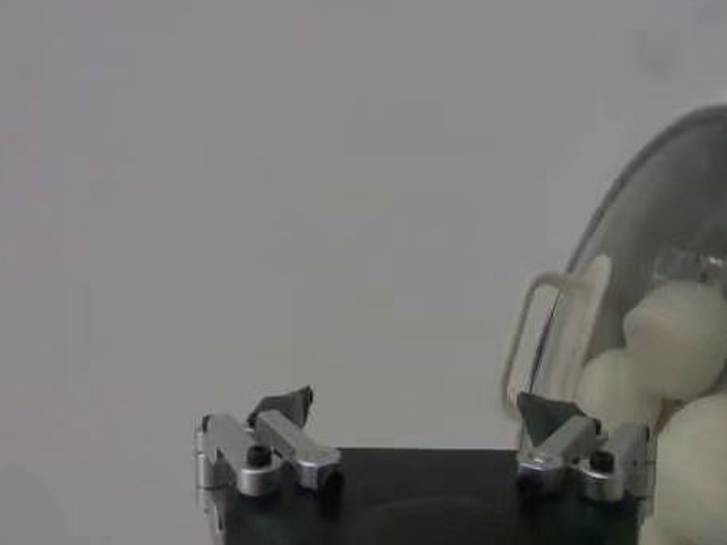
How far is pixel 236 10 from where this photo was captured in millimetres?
607

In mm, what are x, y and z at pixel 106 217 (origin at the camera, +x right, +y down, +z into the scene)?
(-301, -65, 629)

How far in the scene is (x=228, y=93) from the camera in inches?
24.21

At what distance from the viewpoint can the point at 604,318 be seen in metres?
0.39

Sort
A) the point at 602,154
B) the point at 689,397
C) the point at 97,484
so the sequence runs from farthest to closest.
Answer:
the point at 97,484 → the point at 602,154 → the point at 689,397

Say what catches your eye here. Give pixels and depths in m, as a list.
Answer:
- cover (710, 321): 0.297 m

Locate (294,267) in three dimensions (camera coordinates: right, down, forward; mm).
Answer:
(-79, -6, 617)

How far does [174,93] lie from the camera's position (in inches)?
24.33

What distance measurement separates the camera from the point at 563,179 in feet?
1.92

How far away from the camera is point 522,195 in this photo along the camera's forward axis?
591mm

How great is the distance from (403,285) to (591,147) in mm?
268

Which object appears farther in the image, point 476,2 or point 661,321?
point 476,2

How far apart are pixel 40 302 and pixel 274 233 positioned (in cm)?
29.0

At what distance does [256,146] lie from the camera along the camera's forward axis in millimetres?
615

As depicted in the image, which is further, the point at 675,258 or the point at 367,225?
the point at 367,225

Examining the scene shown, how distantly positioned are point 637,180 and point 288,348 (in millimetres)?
417

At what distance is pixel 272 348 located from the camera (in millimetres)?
619

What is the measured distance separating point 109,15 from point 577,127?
1.812ft
